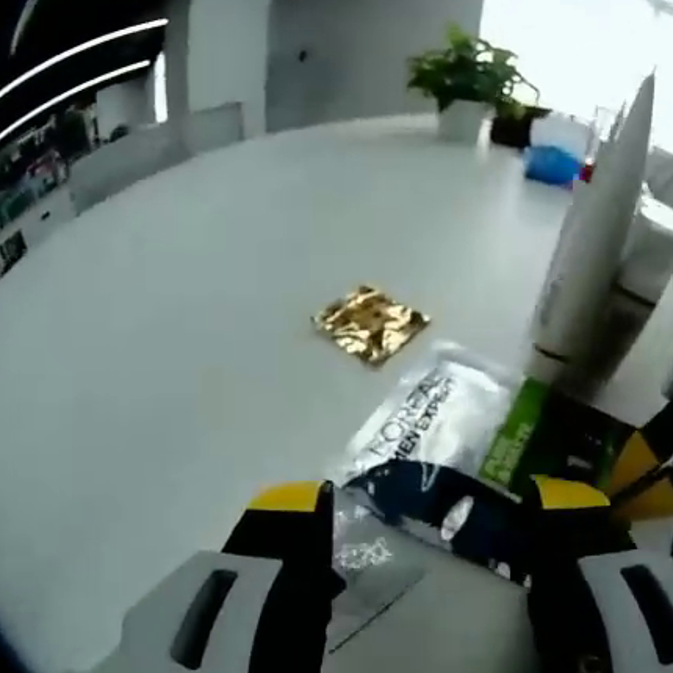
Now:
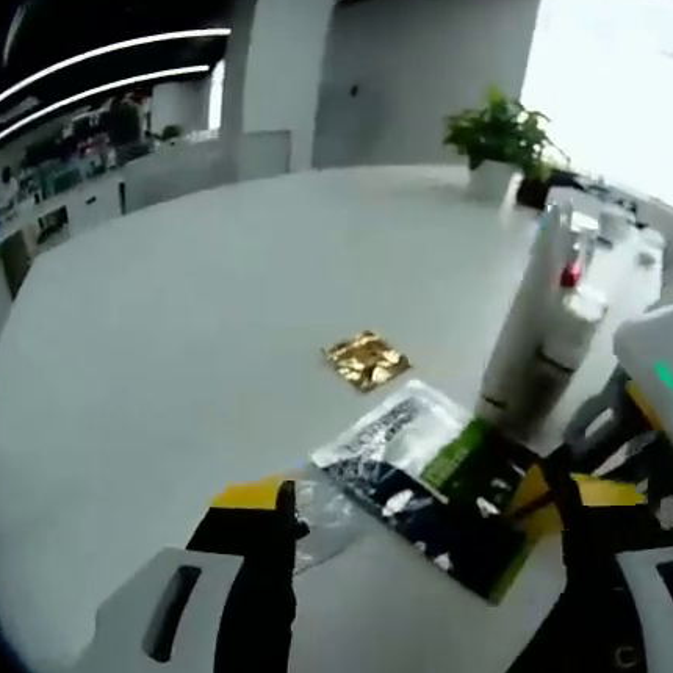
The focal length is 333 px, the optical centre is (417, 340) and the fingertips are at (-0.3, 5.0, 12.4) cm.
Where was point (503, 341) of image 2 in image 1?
[565, 273]
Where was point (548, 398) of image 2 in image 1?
[623, 343]
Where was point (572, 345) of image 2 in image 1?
[656, 270]
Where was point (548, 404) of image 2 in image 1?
[621, 351]
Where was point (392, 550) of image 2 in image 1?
[464, 584]
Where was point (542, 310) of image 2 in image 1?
[623, 227]
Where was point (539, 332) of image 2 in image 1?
[617, 256]
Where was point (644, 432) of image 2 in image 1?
out of view
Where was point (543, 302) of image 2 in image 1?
[625, 217]
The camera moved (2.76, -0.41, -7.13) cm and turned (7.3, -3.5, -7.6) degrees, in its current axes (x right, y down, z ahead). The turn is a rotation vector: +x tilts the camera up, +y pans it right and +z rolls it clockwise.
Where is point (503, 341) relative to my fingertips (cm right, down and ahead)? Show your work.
In image 1: (565, 273)
Lens distortion: too large to triangulate
Depth: about 21.4 cm
Right of the camera: about 5.7 cm
Down from the camera: about 0.1 cm
Offset = (right, down, depth) - fingertips = (5.7, 0.1, 21.4) - (-0.3, 5.0, 12.4) = (6.0, -4.9, 9.0) cm
Between the fingers? no
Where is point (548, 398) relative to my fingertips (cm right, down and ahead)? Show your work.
In image 1: (623, 343)
Lens distortion: too large to triangulate
Depth: about 22.0 cm
Right of the camera: about 9.3 cm
Down from the camera: about 4.1 cm
Offset = (right, down, depth) - fingertips = (9.3, 4.1, 22.0) - (-0.3, 5.0, 12.4) = (9.6, -0.9, 9.6) cm
Between the fingers? no
